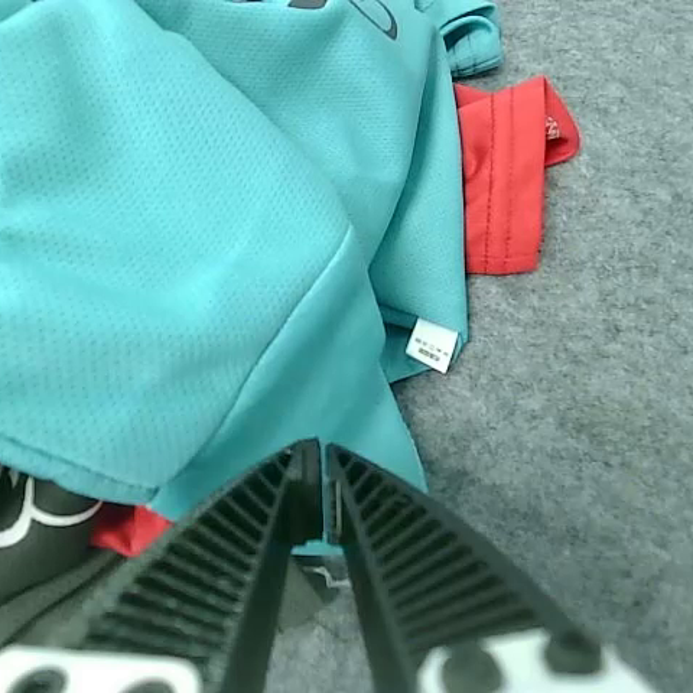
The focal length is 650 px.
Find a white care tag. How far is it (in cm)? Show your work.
Position in the image: (432, 345)
Edge pixels: (411, 338), (452, 353)
Size in the image = sqrt((452 - 411)**2 + (353 - 338)**2) = 44 px
Actual size ~ 1.3 cm
Distance from the camera = focal length * actual size / size in the image = 650 * 1.3 / 44 = 19.2 cm
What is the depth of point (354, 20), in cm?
18.0
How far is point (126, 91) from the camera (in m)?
0.13
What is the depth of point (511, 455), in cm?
19.6
